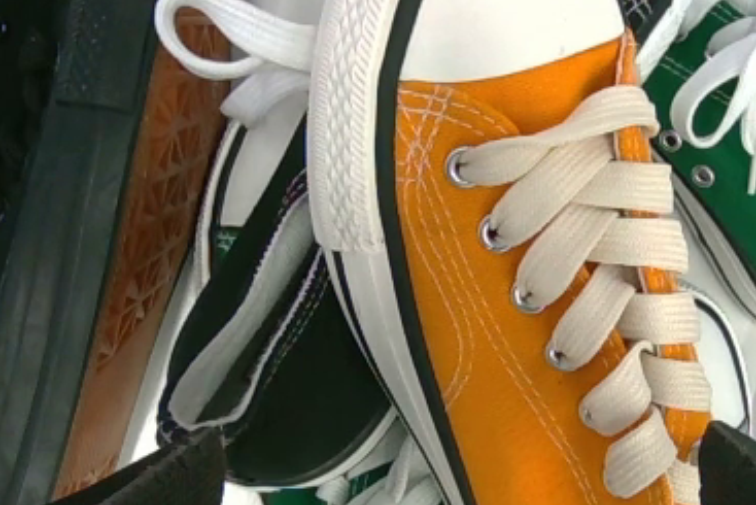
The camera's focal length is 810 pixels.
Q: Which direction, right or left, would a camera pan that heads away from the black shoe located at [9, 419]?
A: Right.
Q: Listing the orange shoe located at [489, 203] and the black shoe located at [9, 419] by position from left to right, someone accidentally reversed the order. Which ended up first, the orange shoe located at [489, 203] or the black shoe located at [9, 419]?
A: The orange shoe.
